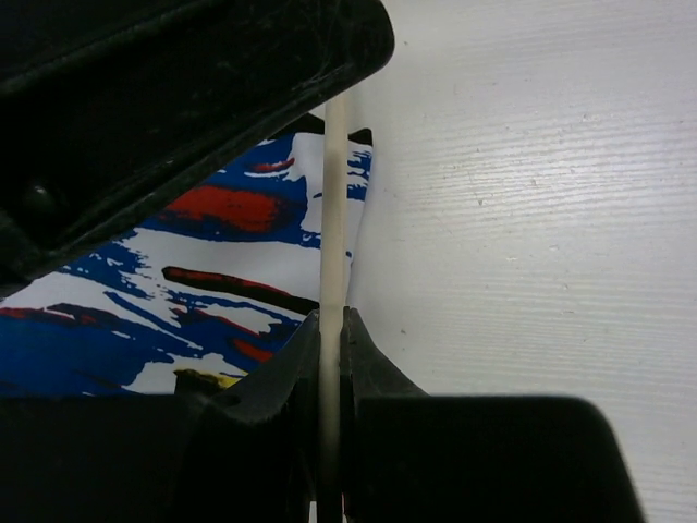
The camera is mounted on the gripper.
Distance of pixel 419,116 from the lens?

0.264 m

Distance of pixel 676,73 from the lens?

0.229 m

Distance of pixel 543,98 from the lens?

0.245 m

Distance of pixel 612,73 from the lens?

0.237 m

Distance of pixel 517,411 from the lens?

0.033 m

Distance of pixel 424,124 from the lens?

0.262 m

